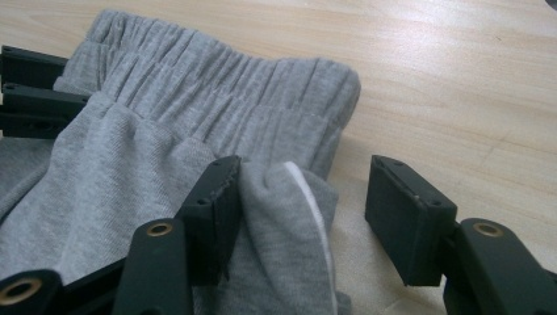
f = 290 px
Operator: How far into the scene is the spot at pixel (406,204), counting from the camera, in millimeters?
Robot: 72mm
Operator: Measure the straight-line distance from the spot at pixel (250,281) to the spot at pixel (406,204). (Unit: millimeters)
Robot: 47mm
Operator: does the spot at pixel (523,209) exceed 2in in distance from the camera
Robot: yes
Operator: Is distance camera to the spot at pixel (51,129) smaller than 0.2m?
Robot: yes
